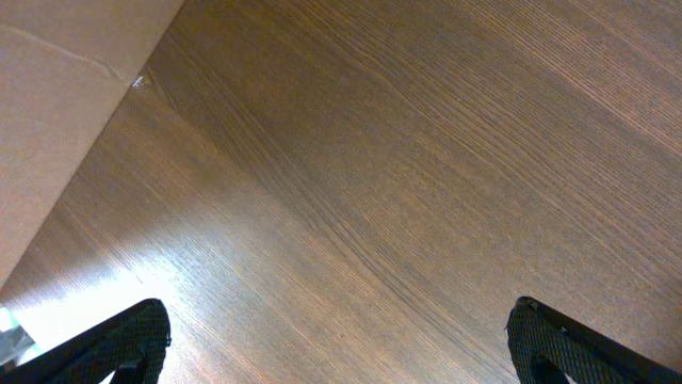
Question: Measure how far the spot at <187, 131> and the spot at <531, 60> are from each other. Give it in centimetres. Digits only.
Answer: 38.7

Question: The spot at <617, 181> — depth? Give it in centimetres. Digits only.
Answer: 32.0

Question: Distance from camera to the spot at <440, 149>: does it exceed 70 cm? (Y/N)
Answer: N

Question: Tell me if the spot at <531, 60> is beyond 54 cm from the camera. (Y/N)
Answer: N

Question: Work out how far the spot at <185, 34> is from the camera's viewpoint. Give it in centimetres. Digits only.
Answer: 42.0

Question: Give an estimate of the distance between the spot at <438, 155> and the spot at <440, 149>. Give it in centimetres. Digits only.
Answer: 0.6

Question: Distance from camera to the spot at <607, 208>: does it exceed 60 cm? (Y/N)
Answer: N

